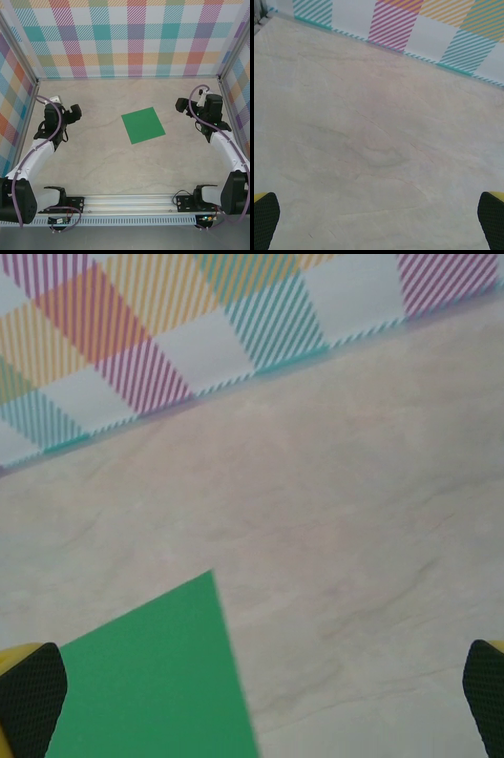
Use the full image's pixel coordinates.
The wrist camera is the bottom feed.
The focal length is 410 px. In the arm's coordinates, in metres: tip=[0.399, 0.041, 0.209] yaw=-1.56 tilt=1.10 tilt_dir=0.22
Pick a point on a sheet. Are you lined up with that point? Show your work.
Sheet: at (152, 684)
Where the gripper would land if it went straight down: (395, 739)
Offset right in the image ≈ -0.181 m
Offset up in the image ≈ 0.046 m
Image right, in the arm's axes = (cos(yaw), sin(yaw)) = (cos(-1.56), sin(-1.56)) = (0.011, -1.000)
Image up, in the arm's axes = (-sin(yaw), cos(yaw)) = (1.000, 0.011)
Move = offset right × image right + offset up × image up = -0.181 × (0.011, -1.000) + 0.046 × (1.000, 0.011) = (0.044, 0.182) m
Goal = tip + move = (0.399, 0.041) + (0.044, 0.182) = (0.443, 0.223) m
Distance to move = √(0.044² + 0.182²) = 0.187 m
Lined up (within 0.02 m)? 0.187 ≥ 0.02, so no
